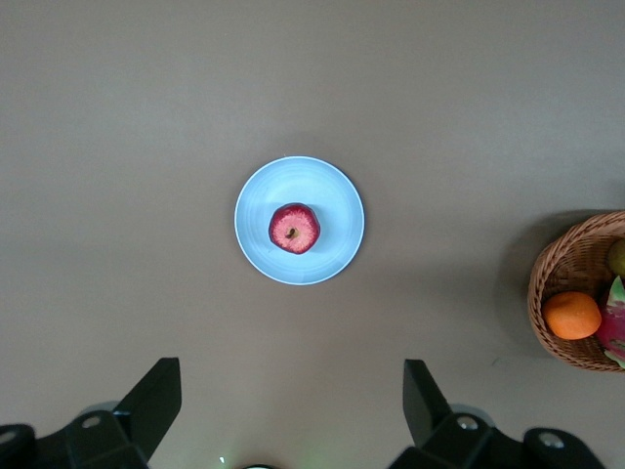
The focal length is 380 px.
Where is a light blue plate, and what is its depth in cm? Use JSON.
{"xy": [305, 180], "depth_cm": 58.3}
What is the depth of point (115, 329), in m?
0.66
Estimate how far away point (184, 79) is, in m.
0.57
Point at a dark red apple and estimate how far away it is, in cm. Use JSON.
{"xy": [294, 225], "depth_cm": 52.1}
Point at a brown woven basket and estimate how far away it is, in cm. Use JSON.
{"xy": [571, 264], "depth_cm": 58.6}
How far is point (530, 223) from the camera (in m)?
0.59
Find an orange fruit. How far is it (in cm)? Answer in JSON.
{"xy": [571, 313], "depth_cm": 54.2}
